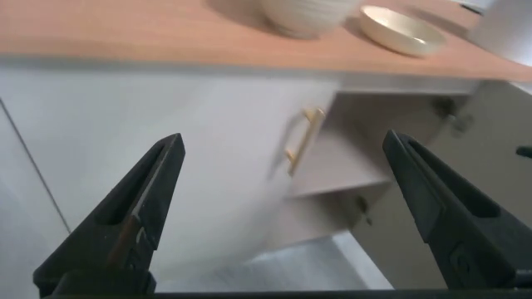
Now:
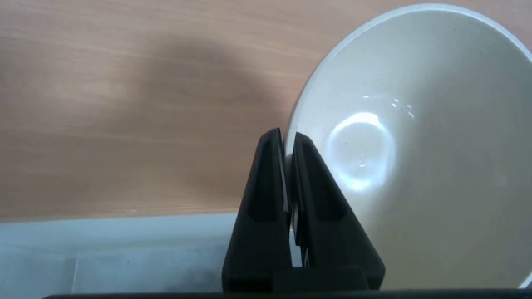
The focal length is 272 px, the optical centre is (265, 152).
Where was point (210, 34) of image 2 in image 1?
out of view
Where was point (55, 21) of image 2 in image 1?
out of view
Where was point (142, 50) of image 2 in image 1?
out of view
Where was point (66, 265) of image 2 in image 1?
out of view
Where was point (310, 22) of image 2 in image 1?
out of view
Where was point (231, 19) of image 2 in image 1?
out of view
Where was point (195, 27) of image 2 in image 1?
out of view
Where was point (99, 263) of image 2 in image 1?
out of view
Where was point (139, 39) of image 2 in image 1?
out of view
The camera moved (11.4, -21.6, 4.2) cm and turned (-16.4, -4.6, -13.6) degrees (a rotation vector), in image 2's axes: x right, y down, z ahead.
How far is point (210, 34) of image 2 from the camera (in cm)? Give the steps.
Same point in image 1: out of view, so can't triangulate
Depth ≈ 27.7 cm
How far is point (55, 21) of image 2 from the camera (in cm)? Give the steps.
Same point in image 1: out of view, so can't triangulate
Depth ≈ 23.0 cm
